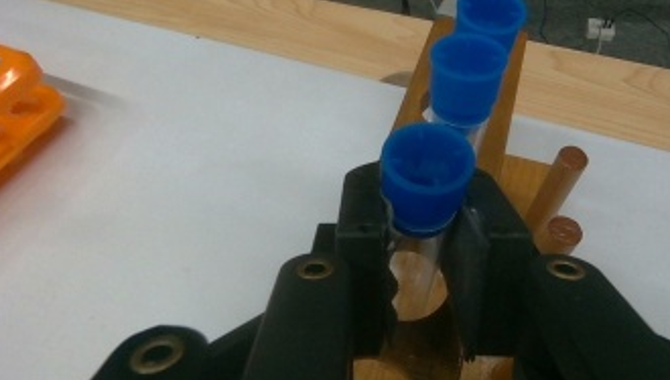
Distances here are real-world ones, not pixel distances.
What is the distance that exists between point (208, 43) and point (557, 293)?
0.298m

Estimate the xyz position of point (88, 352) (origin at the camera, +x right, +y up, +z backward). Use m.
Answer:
(-0.103, -0.068, -0.194)

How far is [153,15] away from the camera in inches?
14.66

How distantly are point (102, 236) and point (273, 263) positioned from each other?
88mm

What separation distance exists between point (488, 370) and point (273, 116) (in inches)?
6.96

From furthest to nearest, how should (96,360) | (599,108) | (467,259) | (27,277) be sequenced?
(599,108) → (27,277) → (96,360) → (467,259)

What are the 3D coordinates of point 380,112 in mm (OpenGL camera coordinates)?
(27, 45, -255)

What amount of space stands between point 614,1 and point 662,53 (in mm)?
259

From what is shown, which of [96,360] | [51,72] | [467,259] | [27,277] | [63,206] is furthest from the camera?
[51,72]

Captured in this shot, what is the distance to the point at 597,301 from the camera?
60 millimetres

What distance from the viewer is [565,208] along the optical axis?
8.12 inches

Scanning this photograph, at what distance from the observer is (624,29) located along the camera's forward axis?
1209 mm

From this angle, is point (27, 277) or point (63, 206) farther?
point (63, 206)

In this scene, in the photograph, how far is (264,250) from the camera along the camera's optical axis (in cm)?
21.2

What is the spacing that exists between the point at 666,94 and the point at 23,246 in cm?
38.0

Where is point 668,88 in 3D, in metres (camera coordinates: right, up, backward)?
(0.219, 0.067, -0.269)

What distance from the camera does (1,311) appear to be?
8.26 inches

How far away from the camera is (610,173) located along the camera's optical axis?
21.4cm

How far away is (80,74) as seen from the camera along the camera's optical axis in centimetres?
30.3

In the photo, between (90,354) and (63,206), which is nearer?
(90,354)

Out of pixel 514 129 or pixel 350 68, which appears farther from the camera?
pixel 350 68

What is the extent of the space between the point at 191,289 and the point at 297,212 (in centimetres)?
5.9

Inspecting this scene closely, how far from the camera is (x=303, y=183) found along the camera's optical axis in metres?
0.232
